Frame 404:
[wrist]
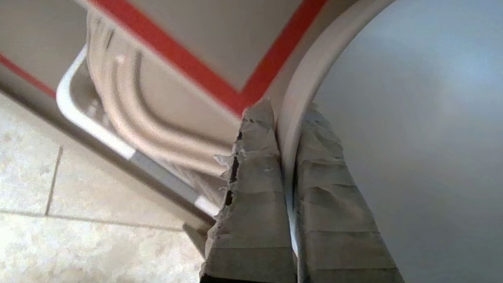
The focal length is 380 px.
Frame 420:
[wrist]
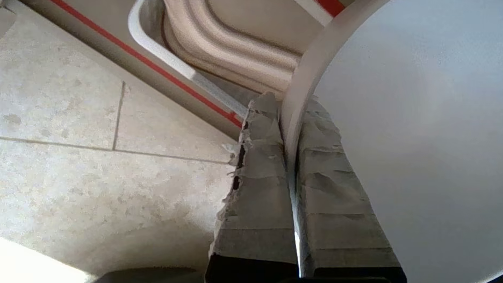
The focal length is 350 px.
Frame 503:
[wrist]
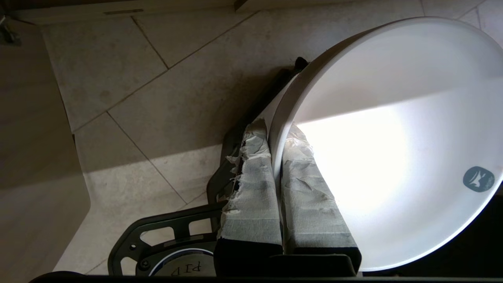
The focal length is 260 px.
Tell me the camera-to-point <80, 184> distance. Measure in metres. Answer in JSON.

{"estimate_m": 0.604}

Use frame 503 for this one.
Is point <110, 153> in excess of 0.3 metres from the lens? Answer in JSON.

{"estimate": true}

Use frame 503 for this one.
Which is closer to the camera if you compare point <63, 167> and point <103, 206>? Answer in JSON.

{"estimate": "point <63, 167>"}

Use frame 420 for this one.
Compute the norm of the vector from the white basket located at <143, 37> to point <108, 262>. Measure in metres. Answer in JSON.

{"estimate_m": 0.491}

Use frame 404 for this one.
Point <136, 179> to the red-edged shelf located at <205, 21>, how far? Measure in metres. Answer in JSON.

{"estimate_m": 0.423}

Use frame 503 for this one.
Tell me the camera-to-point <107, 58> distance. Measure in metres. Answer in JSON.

{"estimate_m": 0.599}

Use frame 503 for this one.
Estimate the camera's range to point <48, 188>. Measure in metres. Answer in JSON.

{"estimate_m": 0.472}

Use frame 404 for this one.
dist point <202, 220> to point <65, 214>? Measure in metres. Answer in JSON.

{"estimate_m": 0.225}

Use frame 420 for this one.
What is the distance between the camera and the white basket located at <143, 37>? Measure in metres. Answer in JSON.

{"estimate_m": 0.358}

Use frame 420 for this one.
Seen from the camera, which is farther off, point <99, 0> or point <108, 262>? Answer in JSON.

{"estimate": "point <108, 262>"}

